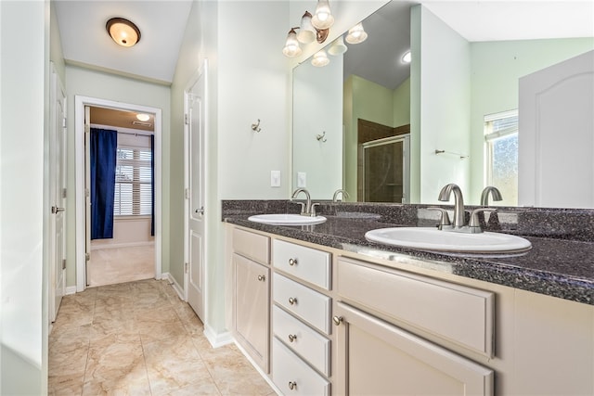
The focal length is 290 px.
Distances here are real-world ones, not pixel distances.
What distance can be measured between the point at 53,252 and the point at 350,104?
7.52 feet

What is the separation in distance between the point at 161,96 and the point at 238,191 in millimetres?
2079

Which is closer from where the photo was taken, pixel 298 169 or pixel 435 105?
pixel 435 105

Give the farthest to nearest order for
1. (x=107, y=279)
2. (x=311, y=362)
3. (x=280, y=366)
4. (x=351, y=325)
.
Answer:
1. (x=107, y=279)
2. (x=280, y=366)
3. (x=311, y=362)
4. (x=351, y=325)

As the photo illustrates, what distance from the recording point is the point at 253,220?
4.94 ft

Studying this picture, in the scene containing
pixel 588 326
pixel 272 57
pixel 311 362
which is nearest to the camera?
pixel 588 326

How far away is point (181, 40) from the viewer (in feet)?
9.09

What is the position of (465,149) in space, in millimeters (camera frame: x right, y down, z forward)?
(678, -194, 1159)

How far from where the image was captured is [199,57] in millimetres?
2191

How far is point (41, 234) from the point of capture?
99 centimetres

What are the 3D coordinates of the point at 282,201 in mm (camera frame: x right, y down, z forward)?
(-105, 27, 2107)

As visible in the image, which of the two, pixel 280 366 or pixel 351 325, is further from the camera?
pixel 280 366

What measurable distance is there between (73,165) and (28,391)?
8.13 feet

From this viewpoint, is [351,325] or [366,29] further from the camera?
[366,29]

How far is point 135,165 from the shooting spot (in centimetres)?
544

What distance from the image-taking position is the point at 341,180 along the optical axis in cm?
187

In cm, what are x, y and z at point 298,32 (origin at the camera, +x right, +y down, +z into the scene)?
(1, -109, 190)

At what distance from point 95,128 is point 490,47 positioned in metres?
5.77

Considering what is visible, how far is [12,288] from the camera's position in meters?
0.92

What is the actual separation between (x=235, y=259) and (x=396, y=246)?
3.87ft

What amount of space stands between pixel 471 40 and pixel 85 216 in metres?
3.50

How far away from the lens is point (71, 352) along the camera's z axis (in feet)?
5.77

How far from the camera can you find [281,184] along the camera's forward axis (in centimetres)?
211
